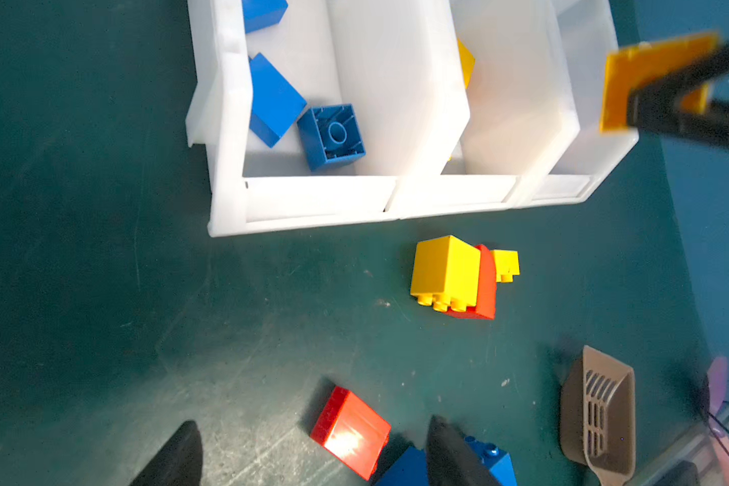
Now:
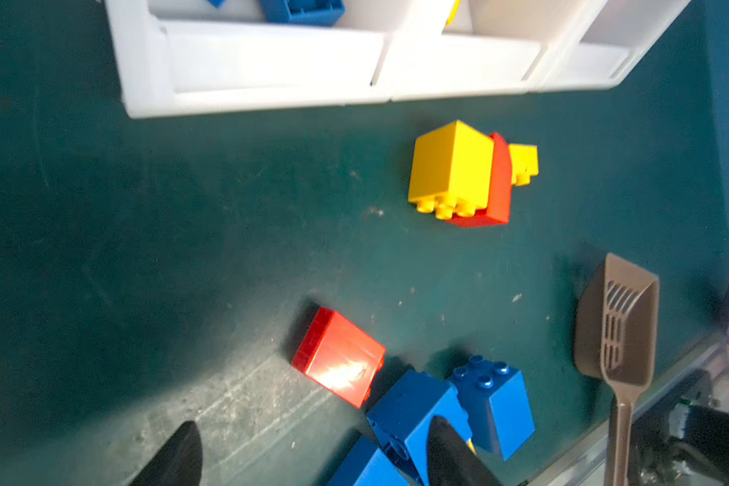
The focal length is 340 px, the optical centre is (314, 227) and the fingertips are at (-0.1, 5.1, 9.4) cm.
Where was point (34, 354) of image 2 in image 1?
[112, 416]
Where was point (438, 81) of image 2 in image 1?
[436, 206]
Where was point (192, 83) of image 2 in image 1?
[259, 215]
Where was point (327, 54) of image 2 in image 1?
[354, 192]
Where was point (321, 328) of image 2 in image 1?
[337, 405]
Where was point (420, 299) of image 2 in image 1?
[420, 381]
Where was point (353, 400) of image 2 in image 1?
[362, 472]
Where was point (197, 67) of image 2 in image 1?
[264, 205]
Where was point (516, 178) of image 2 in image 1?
[501, 278]
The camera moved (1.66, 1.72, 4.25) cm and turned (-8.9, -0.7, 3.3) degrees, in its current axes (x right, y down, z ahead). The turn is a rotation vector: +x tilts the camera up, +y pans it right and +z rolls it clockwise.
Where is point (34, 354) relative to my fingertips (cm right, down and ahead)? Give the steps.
Same point in image 1: (112, 416)
Lens distortion: small
With the camera's turn undone = (112, 416) rotated by (8.9, 0.7, -3.3) degrees = (140, 361)
Disparity in x = 140 - 34 = 106 px
Pixels from centre = 140 - 314 = -174 px
Depth = (focal length * move right - pixels from centre * move ahead) / disparity = (340 * 1.66 - (-174) * 4.25) / 106 = (564.4 - (-739.5)) / 106 = 1303.9 / 106 = 12.3 cm
Right of the camera ~ -10.1 cm
Down from the camera ~ 4.2 cm
Offset = (right, down, depth) - fingertips = (-10.1, 4.2, 12.3) - (-0.1, 5.1, 9.4) = (-10.0, -0.9, 2.9) cm
Between the fingers? no
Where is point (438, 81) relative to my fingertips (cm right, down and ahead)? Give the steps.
Same point in image 1: (436, 206)
Lens distortion: small, but non-square pixels can throw off triangulation
Depth ~ 17.2 cm
Right of the camera ~ 6.3 cm
Down from the camera ~ -6.9 cm
Offset = (right, down, depth) - fingertips = (6.3, -6.9, 17.2) - (-0.1, 5.1, 9.4) = (6.4, -12.0, 7.8) cm
Between the fingers? no
